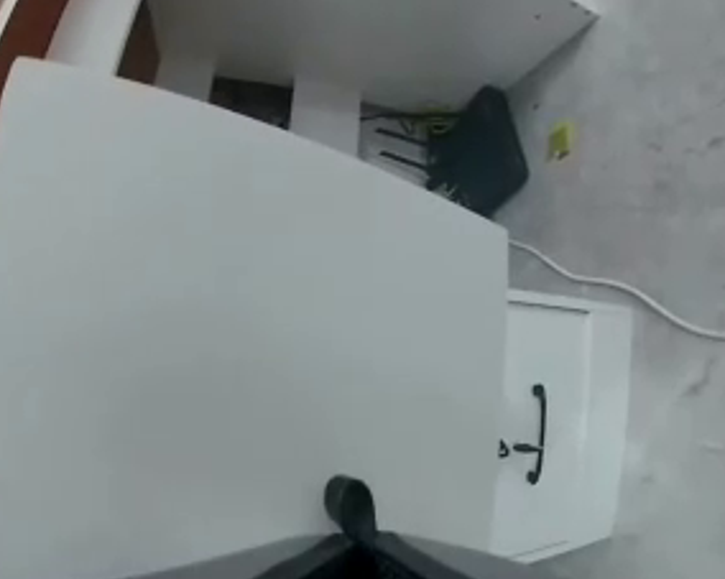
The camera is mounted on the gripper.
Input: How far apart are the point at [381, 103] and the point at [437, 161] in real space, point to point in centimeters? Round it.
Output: 19 cm
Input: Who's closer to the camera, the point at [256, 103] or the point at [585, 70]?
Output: the point at [585, 70]
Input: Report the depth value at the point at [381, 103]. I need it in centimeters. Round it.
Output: 89 cm
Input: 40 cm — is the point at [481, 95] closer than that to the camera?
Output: nope
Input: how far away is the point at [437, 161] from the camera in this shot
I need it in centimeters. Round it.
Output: 93 cm
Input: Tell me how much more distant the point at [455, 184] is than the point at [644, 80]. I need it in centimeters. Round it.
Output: 42 cm
